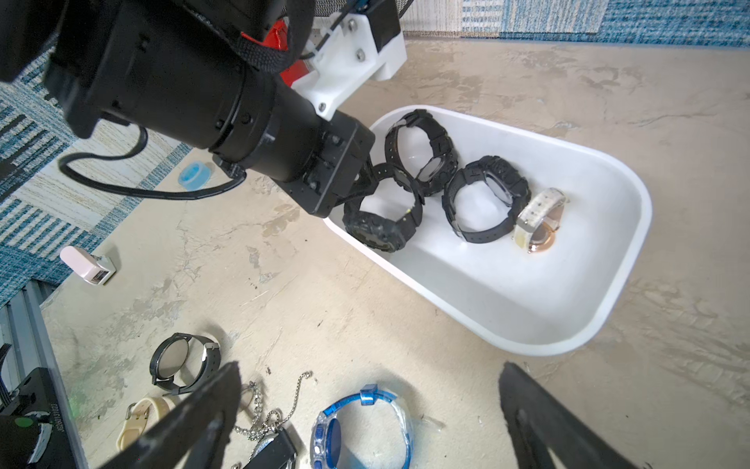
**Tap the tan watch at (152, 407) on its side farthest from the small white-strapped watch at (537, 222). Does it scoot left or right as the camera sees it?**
right

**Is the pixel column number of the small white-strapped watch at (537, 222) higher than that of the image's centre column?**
yes

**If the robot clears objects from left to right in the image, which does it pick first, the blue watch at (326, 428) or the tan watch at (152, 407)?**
the tan watch

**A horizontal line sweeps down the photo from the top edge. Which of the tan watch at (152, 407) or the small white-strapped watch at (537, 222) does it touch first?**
the small white-strapped watch

